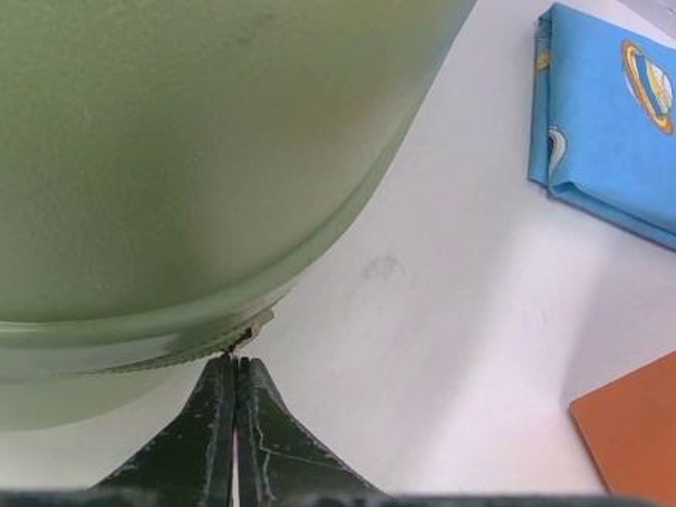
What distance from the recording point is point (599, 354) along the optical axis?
320mm

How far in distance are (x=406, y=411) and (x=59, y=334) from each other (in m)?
0.193

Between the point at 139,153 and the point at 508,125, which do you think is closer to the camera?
the point at 139,153

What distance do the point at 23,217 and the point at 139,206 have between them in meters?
0.015

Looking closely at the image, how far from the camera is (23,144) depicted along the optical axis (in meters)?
0.072

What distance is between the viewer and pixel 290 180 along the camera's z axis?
9.9 cm

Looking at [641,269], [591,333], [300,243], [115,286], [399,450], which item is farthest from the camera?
[641,269]

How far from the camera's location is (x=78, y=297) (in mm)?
93

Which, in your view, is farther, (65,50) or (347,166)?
(347,166)

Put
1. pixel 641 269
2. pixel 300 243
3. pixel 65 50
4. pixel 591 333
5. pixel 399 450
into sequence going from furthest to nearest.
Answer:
1. pixel 641 269
2. pixel 591 333
3. pixel 399 450
4. pixel 300 243
5. pixel 65 50

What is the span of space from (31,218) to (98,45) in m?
0.025

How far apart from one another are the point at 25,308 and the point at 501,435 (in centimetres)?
22.9

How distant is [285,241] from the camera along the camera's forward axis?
11.6cm

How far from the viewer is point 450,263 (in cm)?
31.6

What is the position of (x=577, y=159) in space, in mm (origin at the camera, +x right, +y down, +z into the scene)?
(116, -46, 353)

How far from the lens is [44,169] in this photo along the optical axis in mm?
75

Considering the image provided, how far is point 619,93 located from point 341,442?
258 millimetres

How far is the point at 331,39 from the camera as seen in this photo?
0.271ft

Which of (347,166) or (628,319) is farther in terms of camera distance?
(628,319)

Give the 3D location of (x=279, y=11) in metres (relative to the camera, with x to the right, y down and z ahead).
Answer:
(-0.007, -0.027, 0.075)

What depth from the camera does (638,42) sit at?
1.387ft

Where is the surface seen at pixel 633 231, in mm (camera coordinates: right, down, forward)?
(149, -11, 367)
